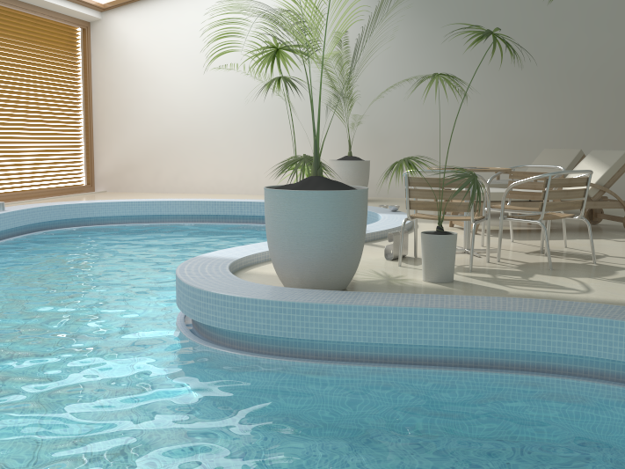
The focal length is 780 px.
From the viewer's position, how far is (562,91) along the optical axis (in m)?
12.4

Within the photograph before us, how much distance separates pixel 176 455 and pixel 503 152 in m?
10.6

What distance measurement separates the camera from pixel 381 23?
1284 centimetres

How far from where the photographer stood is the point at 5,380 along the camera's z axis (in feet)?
12.9

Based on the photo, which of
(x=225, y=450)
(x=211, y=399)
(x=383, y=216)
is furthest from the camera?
(x=383, y=216)

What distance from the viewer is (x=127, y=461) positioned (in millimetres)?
2932

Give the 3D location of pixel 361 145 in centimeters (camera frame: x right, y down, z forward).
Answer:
(83, -150, 1315)

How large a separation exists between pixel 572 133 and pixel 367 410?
10038mm

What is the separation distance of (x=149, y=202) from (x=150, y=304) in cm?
565

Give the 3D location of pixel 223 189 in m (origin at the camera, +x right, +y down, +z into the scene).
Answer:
(-1.56, -0.79, 13.76)

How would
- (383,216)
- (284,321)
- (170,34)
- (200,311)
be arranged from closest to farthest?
(284,321) → (200,311) → (383,216) → (170,34)

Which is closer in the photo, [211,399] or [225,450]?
[225,450]

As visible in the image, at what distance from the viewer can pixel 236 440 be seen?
10.3 feet

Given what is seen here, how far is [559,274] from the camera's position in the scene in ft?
18.2

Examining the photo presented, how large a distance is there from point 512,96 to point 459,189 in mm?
8295

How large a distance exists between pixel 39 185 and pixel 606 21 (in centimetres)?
950

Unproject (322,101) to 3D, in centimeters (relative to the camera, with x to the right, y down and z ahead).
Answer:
(17, -225, 1321)

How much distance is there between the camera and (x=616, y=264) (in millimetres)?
6011

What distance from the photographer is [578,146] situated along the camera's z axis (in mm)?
12402

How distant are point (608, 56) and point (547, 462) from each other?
34.9 ft

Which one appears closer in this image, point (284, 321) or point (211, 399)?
point (211, 399)

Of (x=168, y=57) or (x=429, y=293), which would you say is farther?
(x=168, y=57)

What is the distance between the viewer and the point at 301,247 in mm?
4675
